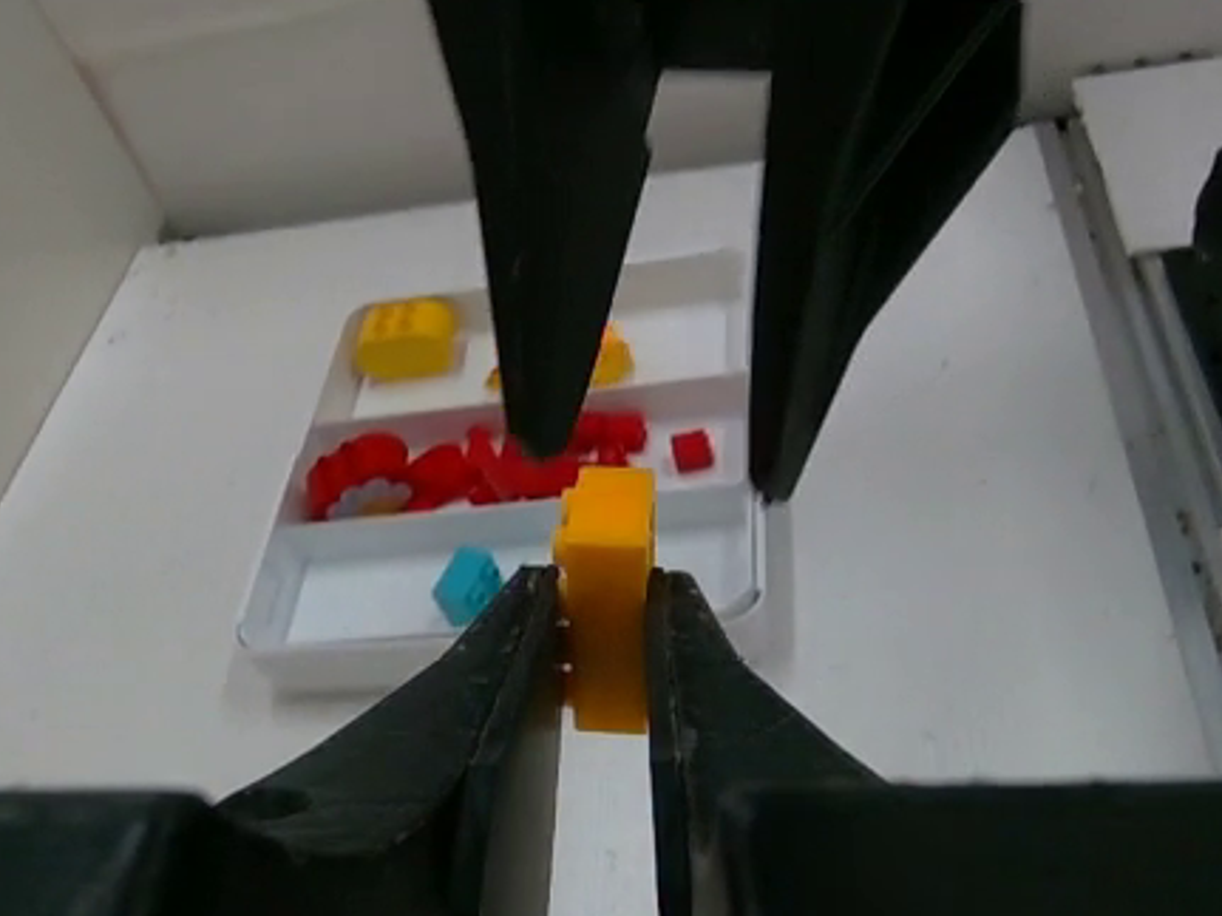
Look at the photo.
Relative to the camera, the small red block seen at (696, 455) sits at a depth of 62 centimeters.
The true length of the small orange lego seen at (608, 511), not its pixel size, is 3 centimeters.
